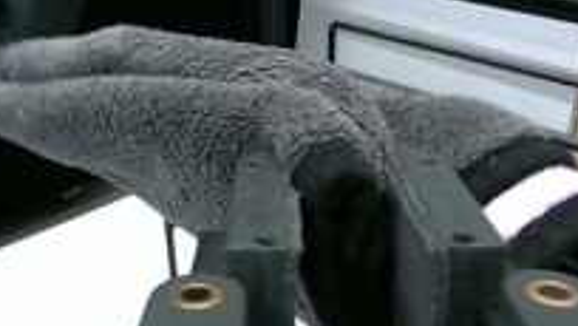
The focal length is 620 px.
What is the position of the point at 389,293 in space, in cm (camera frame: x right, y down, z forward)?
(1.6, 2.0, 9.6)

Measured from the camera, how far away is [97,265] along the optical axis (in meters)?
0.56

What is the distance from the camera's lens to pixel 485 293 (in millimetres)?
74

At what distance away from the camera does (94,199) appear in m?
1.65

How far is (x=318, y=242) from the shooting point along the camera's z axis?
0.10 meters

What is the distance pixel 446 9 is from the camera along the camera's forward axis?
59.59 inches

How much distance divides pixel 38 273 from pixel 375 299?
1.718 ft

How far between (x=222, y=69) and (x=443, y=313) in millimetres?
70

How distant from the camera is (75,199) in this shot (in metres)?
1.63

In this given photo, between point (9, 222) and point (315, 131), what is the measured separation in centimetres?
158.9

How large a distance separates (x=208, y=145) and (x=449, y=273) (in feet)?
0.19

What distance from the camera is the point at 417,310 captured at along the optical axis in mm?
82

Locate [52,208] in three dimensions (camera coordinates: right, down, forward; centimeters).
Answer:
(-61.3, 11.8, 158.4)

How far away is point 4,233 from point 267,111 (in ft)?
5.19

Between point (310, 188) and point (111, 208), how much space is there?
1.927 feet

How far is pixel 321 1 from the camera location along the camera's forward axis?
5.935ft

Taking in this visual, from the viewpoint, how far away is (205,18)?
160.9cm

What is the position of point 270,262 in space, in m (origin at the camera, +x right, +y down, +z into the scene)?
(-0.002, 0.012, 0.072)
